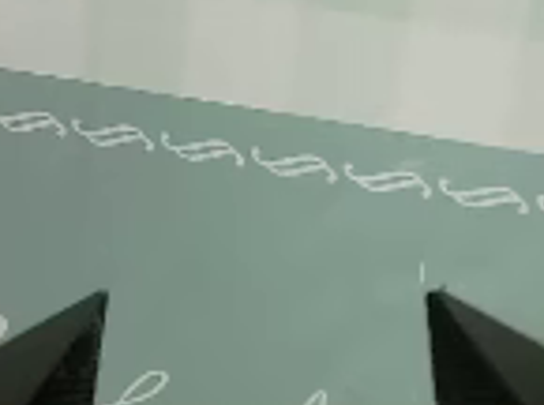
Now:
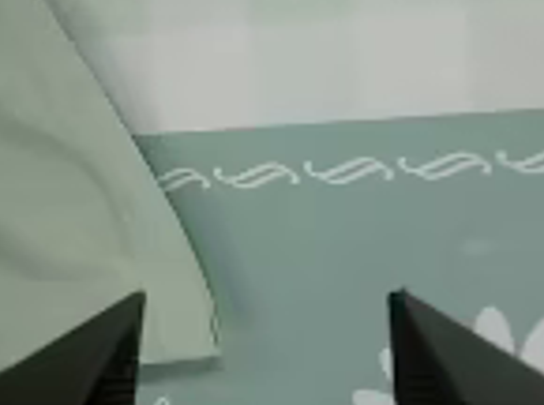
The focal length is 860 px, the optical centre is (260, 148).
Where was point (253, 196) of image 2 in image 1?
[463, 215]
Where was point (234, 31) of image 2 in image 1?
[489, 44]
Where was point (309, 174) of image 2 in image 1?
[528, 206]
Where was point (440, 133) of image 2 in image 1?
out of view
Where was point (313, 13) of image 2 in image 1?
out of view
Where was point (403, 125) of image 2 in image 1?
out of view
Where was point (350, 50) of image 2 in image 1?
out of view
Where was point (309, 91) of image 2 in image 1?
out of view
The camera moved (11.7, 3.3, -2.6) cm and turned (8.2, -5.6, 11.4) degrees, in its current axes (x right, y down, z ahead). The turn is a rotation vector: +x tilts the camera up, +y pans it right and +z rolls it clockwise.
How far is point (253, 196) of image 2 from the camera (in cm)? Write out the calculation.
Match in image 1: (463, 215)
Lens distortion: small
With the camera's turn undone = (463, 215) rotated by (-8.2, 5.6, -11.4) degrees = (581, 292)
Parallax in x = 581 - 253 = 328 px
Pixels from centre = 581 - 260 = 321 px
Depth = (focal length * move right - pixels from centre * move ahead) / parallax = (860 * 11.7 - 321 * (-2.6)) / 328 = (10062 - (-834.6)) / 328 = 10896.6 / 328 = 33.2 cm
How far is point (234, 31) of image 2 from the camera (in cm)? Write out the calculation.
Match in image 1: (489, 44)
Lens distortion: small
With the camera's turn undone = (489, 44) rotated by (-8.2, 5.6, -11.4) degrees = (565, 113)
Parallax in x = 565 - 234 = 331 px
Pixels from centre = 565 - 260 = 305 px
Depth = (focal length * move right - pixels from centre * move ahead) / parallax = (860 * 11.7 - 305 * (-2.6)) / 331 = (10062 - (-793)) / 331 = 10855 / 331 = 32.8 cm
